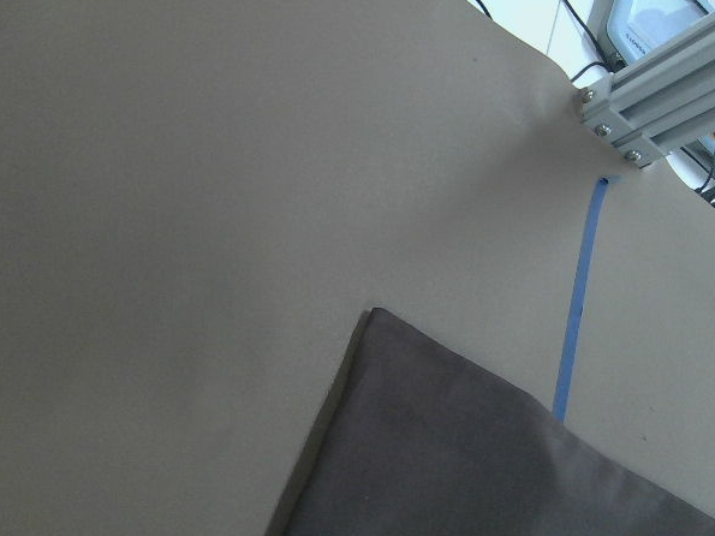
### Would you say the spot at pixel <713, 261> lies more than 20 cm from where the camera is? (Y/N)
Y

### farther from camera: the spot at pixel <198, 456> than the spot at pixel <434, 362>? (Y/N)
N

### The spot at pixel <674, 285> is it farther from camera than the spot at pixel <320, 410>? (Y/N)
Y

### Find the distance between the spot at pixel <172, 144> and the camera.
about 24.8 cm

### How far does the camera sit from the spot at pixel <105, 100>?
about 23.8 cm

